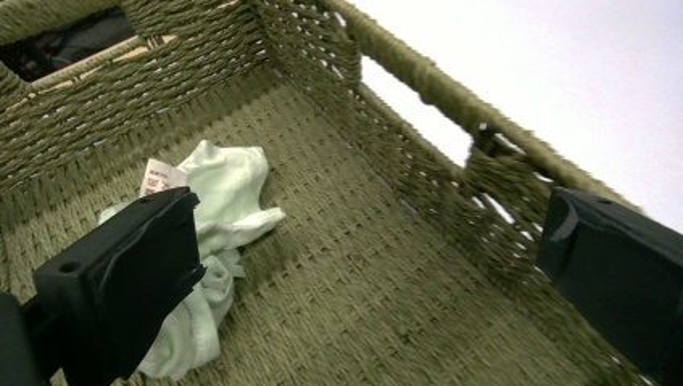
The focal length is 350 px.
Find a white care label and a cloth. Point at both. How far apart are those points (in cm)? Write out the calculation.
White care label: pixel (161, 179), depth ≈ 15.9 cm
Cloth: pixel (226, 171), depth ≈ 21.9 cm
Difference in the image plane ≈ 1.2 cm
Depth difference = 21.9 − 15.9 = 6.0 cm
Straight-line distance = √(difference in the image plane² + depth difference²) = √(1.2² + 6.0²) = 6.1 cm
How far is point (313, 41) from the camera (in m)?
0.219
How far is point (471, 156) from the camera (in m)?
0.147
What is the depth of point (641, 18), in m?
0.315
